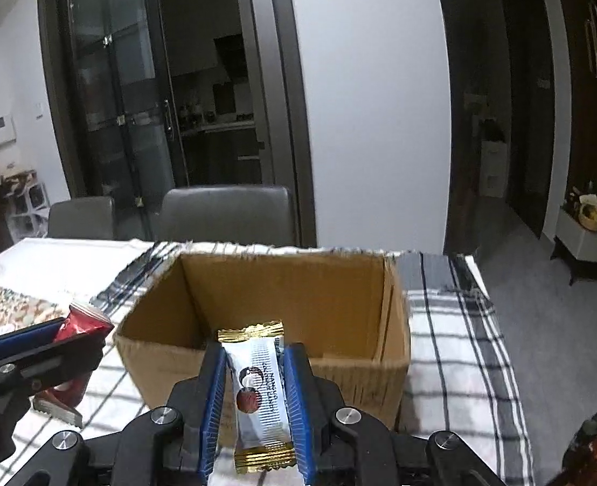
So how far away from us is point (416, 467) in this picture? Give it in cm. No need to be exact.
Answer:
Around 6 centimeters.
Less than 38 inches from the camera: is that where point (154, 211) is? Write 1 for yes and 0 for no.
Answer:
0
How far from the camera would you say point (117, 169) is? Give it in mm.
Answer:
Around 1774 millimeters.
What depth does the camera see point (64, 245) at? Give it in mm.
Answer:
Around 856 millimeters.
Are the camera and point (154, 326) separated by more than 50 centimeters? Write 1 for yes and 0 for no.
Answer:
0
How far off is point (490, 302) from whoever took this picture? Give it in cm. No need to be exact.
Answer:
Around 47 centimeters.
